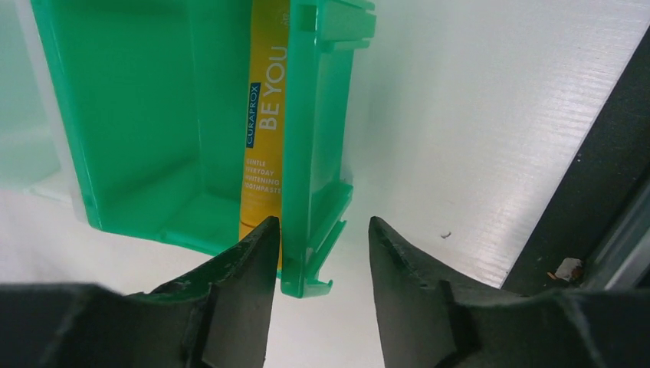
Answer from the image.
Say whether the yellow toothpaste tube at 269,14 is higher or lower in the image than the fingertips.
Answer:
higher
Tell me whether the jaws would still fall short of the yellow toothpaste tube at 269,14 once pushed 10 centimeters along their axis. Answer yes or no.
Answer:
no
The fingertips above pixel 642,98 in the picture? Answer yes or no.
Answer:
no
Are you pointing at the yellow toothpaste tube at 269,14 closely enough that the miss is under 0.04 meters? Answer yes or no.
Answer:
no
